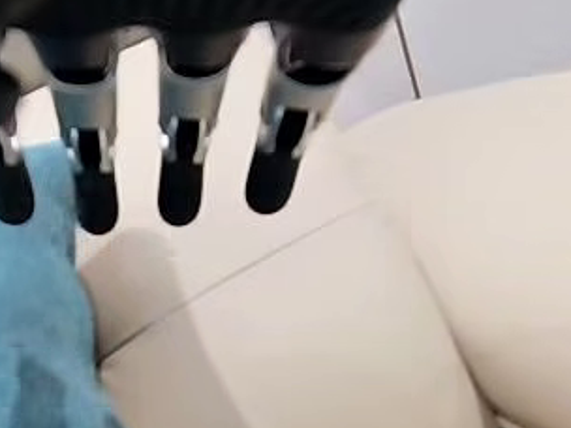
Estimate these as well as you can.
**Question:** Guess how far pixel x=269, y=383 is from the lens.
1. 0.477 m
2. 0.229 m
**Answer:** 1

**Question:** Guess how far pixel x=183, y=10 is from the lens.
1. 0.145 m
2. 0.039 m
3. 0.075 m
4. 0.281 m
**Answer:** 3

**Question:** Guess how far pixel x=254, y=244 is from the lens.
1. 0.516 m
2. 0.120 m
3. 1.069 m
4. 0.249 m
**Answer:** 1

**Question:** Guess how far pixel x=92, y=216 is from the lens.
1. 0.322 m
2. 0.166 m
3. 0.086 m
**Answer:** 2

**Question:** Guess how far pixel x=143, y=308 is from the lens.
1. 0.989 m
2. 0.228 m
3. 0.475 m
4. 2.060 m
**Answer:** 3

**Question:** Guess how far pixel x=523, y=395 is from the lens.
1. 0.487 m
2. 0.892 m
**Answer:** 1

**Question:** From the camera, how far is pixel x=387, y=425?
1. 0.230 m
2. 0.049 m
3. 0.499 m
4. 0.106 m
**Answer:** 3

